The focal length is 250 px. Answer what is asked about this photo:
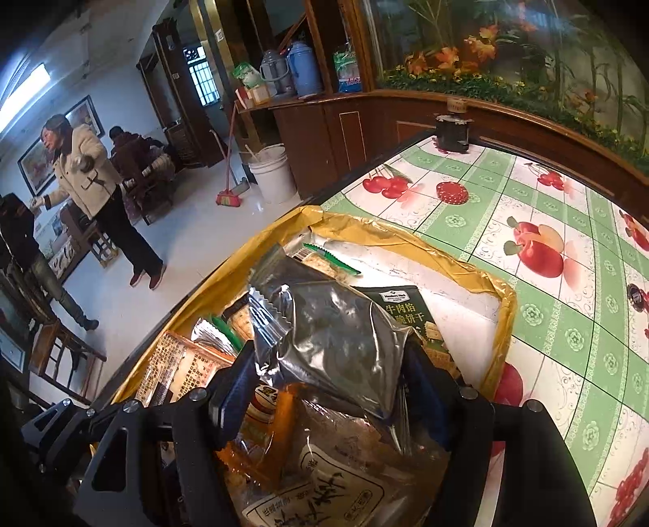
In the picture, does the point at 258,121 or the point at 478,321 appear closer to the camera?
the point at 478,321

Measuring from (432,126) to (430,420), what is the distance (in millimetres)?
1193

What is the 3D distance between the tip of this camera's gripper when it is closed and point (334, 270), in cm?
7.6

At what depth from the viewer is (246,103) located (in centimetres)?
136.7

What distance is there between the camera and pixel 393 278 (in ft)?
0.629

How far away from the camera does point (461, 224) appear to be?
0.226m

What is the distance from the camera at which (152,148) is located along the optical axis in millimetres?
2164

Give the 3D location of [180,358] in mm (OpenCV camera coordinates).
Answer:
(-91, 47, 126)

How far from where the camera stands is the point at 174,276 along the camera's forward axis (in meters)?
1.519

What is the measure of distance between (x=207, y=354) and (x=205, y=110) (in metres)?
4.012

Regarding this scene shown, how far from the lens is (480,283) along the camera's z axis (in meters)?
0.143

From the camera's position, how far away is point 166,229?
2.038 m

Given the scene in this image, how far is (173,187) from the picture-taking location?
282.6cm

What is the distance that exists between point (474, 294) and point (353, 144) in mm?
1290

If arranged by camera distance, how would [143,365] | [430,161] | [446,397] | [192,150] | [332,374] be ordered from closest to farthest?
[446,397]
[332,374]
[143,365]
[430,161]
[192,150]

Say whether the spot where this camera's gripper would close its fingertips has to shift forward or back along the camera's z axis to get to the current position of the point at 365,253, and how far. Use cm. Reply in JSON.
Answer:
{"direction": "forward", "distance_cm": 7.1}

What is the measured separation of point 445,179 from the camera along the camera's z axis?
0.935 feet

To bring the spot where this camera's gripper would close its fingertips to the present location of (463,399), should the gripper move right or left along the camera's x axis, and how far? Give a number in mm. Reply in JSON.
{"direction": "right", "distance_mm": 44}

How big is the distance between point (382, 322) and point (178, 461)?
9.9cm

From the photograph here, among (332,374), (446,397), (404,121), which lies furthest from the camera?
(404,121)

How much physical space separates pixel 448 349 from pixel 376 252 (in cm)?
9.2

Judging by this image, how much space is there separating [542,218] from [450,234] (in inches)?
5.42

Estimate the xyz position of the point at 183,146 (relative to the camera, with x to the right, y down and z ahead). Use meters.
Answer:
(-2.204, -1.980, 2.871)

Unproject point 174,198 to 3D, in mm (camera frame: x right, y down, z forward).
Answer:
(-1960, -1020, 2568)

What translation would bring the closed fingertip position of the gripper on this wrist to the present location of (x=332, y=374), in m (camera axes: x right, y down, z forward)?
(0.000, 0.002, -0.032)

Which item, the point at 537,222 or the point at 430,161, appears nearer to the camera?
the point at 537,222

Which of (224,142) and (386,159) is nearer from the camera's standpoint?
(386,159)
